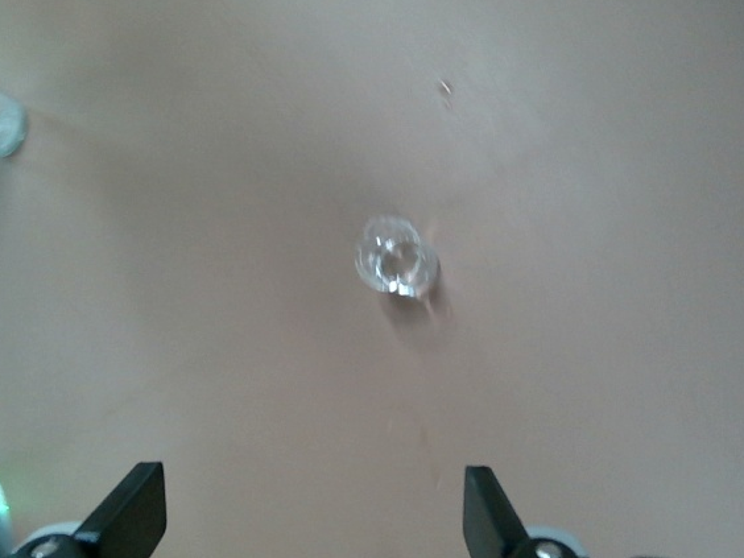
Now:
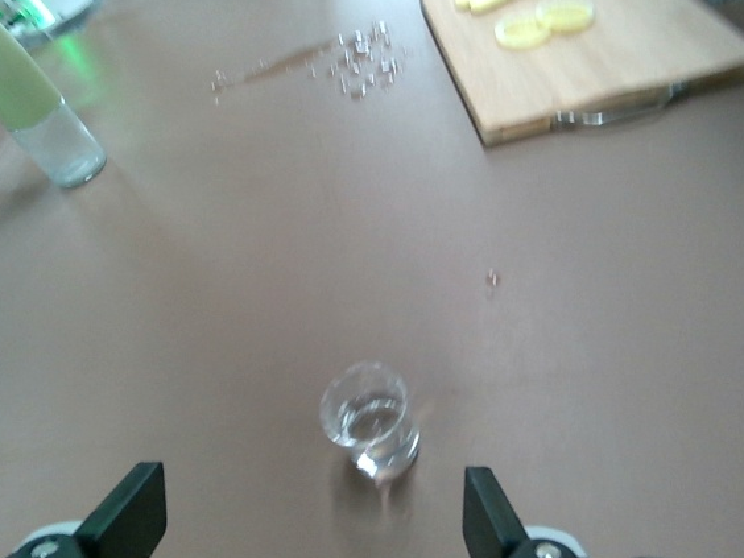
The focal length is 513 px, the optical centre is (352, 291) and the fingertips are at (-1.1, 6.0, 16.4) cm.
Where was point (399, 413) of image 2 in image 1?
[415, 243]
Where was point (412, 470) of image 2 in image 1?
[440, 278]
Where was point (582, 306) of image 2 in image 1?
[530, 83]
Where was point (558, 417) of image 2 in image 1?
[537, 192]
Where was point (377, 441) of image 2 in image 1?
[411, 275]
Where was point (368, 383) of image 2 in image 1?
[381, 231]
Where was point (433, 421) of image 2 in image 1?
[441, 234]
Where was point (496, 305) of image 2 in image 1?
[456, 111]
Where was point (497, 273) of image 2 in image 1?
[447, 80]
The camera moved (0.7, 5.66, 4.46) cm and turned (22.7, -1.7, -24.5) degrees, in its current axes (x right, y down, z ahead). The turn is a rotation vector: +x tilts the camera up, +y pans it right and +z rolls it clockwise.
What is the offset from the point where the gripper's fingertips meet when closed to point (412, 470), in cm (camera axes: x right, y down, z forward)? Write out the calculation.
Match in image 1: (440, 278)
Lens distortion: small
Corrected for the turn = (440, 278) rotated by (-22.7, 1.7, 24.5) degrees = (415, 531)
Shift in y = 531 - 470 = 61 px
Pixels from centre = 531 - 291 = 240 px
Depth = (focal length × move down - pixels from centre × move ahead) / shift = (513 × 5.66 - 240 × 4.46) / 61 = (2903.58 - 1070.4) / 61 = 1833.18 / 61 = 30.1 cm
Right of the camera = (x - centre x) × depth / focal length = (412 - 352) × 30.1 / 513 = 3.5 cm
Down from the camera = (y - centre y) × depth / focal length = (470 - 291) × 30.1 / 513 = 10.5 cm
Offset = (right, down, depth) - fingertips = (3.5, 10.5, 30.1) - (-1.1, 6.0, 16.4) = (4.6, 4.5, 13.7) cm
Between the fingers? no
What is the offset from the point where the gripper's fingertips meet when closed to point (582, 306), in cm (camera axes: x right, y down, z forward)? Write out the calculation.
Match in image 1: (530, 83)
Lens distortion: small
Corrected for the turn = (530, 83) rotated by (-22.7, 1.7, 24.5) degrees = (564, 380)
Shift in y = 380 - 306 = 74 px
Pixels from centre = 380 - 291 = 89 px
Depth = (focal length × move down - pixels from centre × move ahead) / shift = (513 × 5.66 - 89 × 4.46) / 74 = (2903.58 - 396.94) / 74 = 2506.64 / 74 = 33.9 cm
Right of the camera = (x - centre x) × depth / focal length = (582 - 352) × 33.9 / 513 = 15.2 cm
Down from the camera = (y - centre y) × depth / focal length = (306 - 291) × 33.9 / 513 = 1.0 cm
Offset = (right, down, depth) - fingertips = (15.2, 1.0, 33.9) - (-1.1, 6.0, 16.4) = (16.3, -5.0, 17.5) cm
Between the fingers? no
